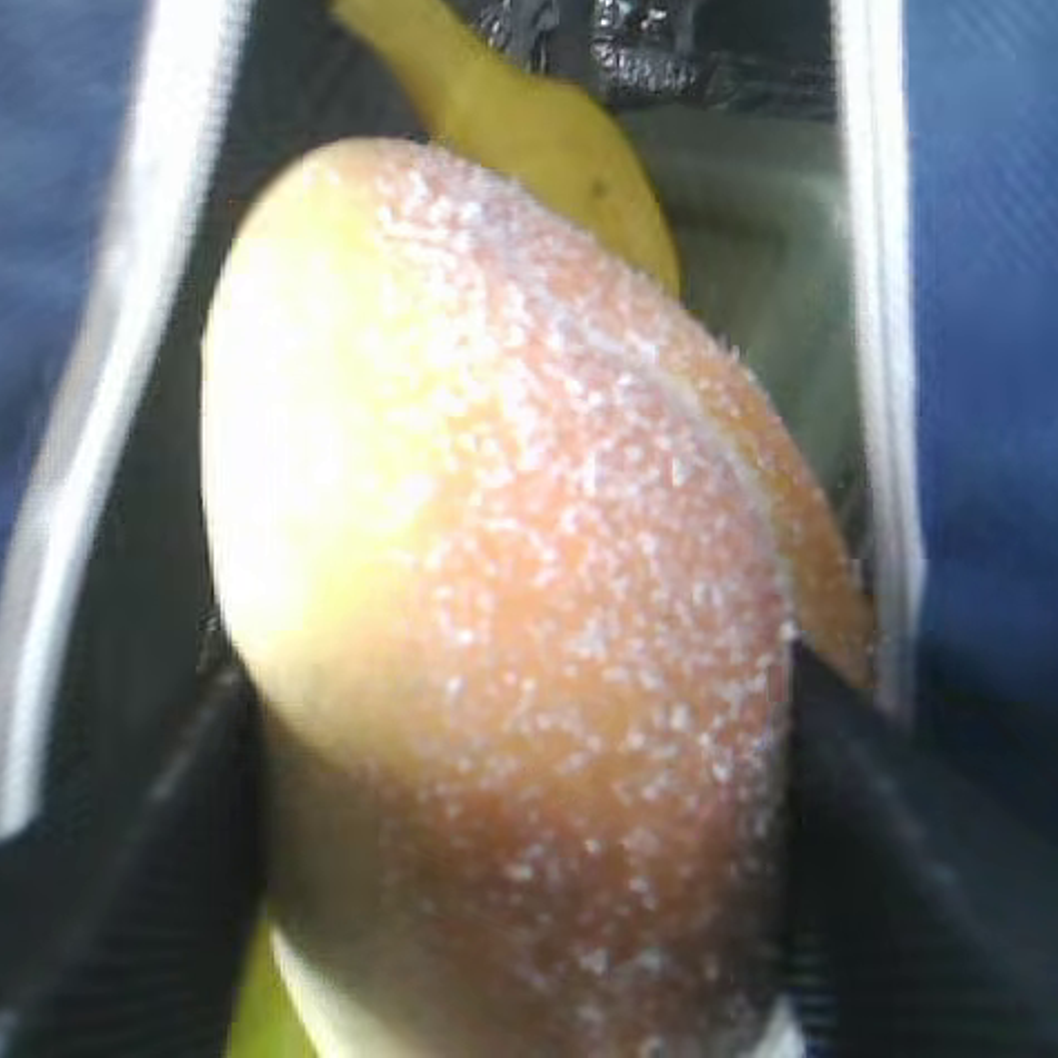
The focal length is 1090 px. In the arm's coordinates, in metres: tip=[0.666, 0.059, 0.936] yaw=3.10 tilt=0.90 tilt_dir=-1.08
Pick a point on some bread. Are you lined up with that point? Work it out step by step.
Bread: at (524, 535)
Spot straight below the gripper: (511, 711)
Error right in the image ≈ 0.022 m
Error up in the image ≈ 0.009 m
Image right, in the arm's axes = (cos(yaw), sin(yaw)) = (cos(3.10), sin(3.10)) = (-0.999, 0.042)
Image up, in the arm's axes = (-sin(yaw), cos(yaw)) = (-0.042, -0.999)
Move = error right · image right + error up · image up = 0.022 · (-0.999, 0.042) + 0.009 · (-0.042, -0.999) = (-0.022, -0.008) m
Target = tip + move = (0.666, 0.059) + (-0.022, -0.008) = (0.644, 0.051) m
Length of the move = √((-0.022)² + (-0.008)²) = 0.023 m
Lined up (within 0.02 m)? 0.023 ≥ 0.02, so no
